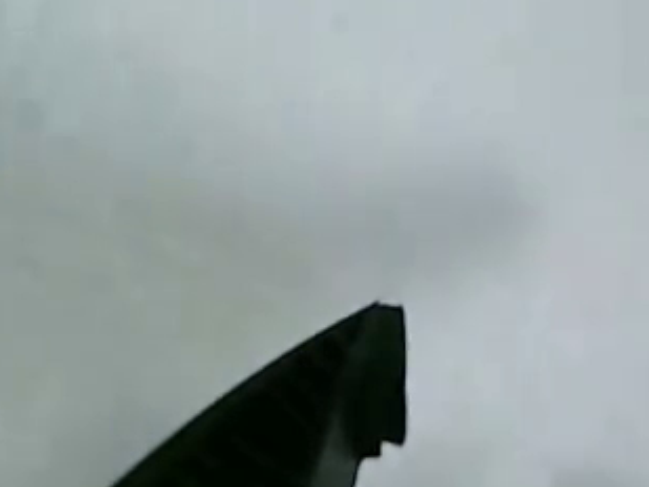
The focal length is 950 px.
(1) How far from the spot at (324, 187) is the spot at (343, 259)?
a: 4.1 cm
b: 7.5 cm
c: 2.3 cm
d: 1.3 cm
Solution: d
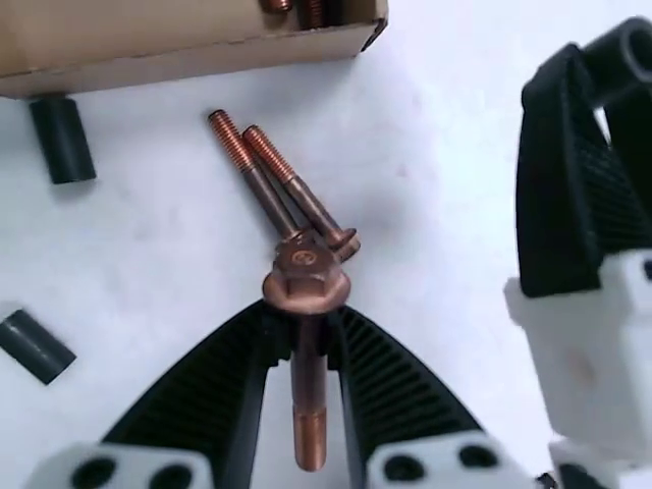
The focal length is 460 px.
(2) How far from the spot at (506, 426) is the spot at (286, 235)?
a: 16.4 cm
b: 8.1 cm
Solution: a
